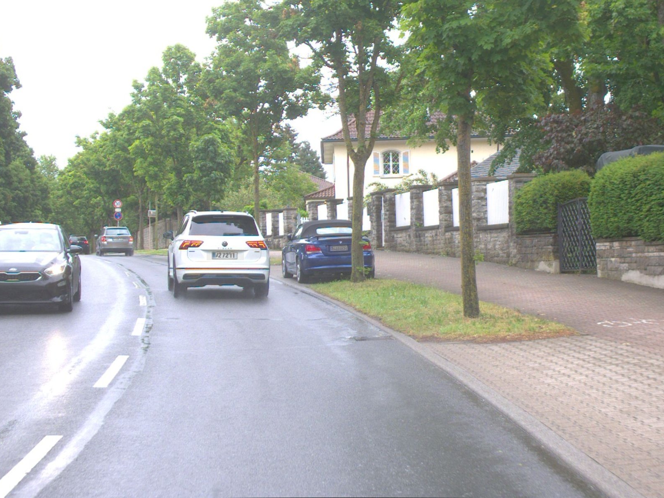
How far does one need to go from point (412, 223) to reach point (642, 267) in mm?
19768

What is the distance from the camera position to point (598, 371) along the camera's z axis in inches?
518

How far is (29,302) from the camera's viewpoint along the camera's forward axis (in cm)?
2416

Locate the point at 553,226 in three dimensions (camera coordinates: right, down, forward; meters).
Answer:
(4.99, -0.50, 32.06)

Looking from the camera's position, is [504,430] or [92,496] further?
[504,430]

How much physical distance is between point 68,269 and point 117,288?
4.37m

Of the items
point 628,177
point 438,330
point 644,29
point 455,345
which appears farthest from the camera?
point 644,29

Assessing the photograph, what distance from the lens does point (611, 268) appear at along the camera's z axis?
27657 mm

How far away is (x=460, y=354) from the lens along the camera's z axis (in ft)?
50.6

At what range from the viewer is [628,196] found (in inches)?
1023

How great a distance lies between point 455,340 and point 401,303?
195 inches

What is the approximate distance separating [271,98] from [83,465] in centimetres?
3880

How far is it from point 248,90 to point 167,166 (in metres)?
33.9

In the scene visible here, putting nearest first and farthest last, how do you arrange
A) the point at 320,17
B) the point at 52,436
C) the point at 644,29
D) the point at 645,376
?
the point at 52,436 < the point at 645,376 < the point at 320,17 < the point at 644,29

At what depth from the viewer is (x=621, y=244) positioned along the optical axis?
2709 cm

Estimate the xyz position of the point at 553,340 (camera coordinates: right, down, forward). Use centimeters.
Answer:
(249, 103, 1598)

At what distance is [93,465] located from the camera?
8.96 metres

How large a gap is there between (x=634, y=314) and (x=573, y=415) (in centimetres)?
837

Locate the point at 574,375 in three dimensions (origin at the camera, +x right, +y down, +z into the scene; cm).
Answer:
(221, 115, 1295)

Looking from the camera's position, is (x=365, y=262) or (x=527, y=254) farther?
(x=527, y=254)

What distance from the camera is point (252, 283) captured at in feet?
85.3

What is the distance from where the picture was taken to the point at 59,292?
77.2 ft
